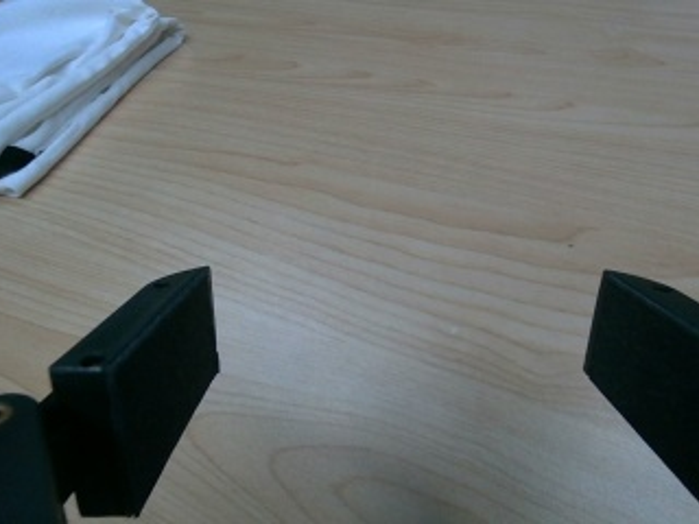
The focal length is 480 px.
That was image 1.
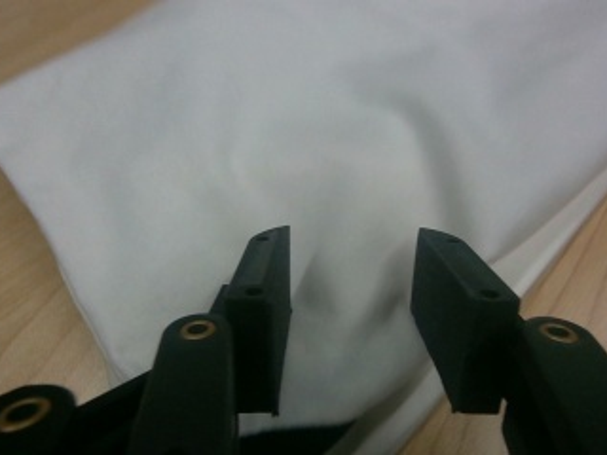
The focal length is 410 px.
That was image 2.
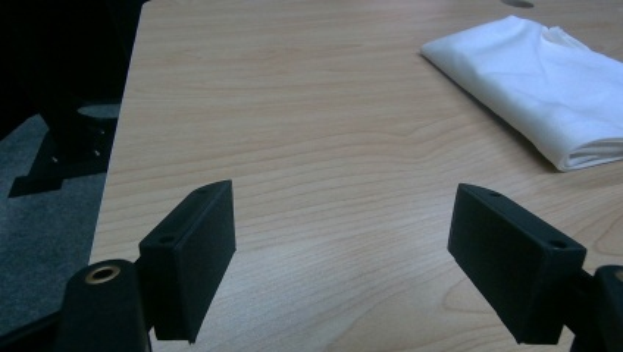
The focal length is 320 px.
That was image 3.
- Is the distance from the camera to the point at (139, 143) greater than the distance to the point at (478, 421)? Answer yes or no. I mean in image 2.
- yes
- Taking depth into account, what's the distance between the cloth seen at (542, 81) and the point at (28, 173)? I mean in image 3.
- approximately 145.0 cm
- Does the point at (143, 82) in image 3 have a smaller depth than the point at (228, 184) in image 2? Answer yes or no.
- no
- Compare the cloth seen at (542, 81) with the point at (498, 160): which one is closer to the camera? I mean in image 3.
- the point at (498, 160)
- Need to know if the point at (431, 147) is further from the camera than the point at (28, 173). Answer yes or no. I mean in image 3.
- no
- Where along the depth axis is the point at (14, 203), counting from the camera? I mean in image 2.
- approximately 15.1 cm
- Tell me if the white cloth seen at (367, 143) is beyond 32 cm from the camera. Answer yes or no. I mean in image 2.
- no
